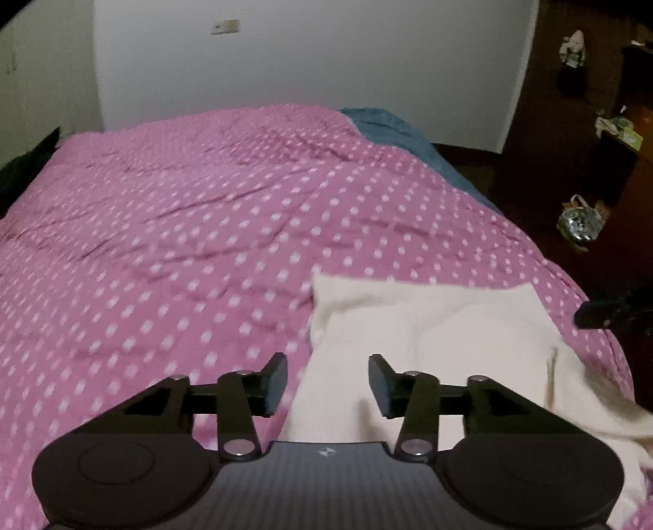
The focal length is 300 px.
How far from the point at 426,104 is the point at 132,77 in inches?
82.90

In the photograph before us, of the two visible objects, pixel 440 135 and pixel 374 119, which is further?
pixel 440 135

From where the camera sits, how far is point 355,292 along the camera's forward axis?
0.281 meters

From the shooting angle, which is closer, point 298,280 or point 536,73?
point 298,280

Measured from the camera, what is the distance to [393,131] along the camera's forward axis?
0.889m

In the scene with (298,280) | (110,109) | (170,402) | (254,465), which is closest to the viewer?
(254,465)

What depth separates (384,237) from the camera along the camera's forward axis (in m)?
0.345

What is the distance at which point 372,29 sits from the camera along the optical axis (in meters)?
1.447

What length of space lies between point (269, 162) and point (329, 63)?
1.564 meters

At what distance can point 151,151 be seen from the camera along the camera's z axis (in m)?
0.608

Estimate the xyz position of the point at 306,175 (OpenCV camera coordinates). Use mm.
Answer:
(-28, -136, 358)

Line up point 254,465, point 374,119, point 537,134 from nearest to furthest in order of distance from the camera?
point 254,465, point 374,119, point 537,134

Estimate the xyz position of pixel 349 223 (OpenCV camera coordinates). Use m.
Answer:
(0.024, -0.070, 0.334)

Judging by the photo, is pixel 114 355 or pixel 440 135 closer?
pixel 114 355

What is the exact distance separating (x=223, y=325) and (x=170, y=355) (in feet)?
0.179

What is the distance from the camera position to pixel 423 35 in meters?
1.514

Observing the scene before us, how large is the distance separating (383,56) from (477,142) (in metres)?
1.222

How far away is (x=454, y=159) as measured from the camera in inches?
92.78

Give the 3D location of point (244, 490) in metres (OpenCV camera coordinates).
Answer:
(-0.015, 0.036, 0.043)

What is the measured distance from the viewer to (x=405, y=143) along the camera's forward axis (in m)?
0.823

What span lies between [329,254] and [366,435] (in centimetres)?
18.9

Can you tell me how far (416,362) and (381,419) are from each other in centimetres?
6.1

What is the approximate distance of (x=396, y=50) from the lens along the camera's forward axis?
1591mm
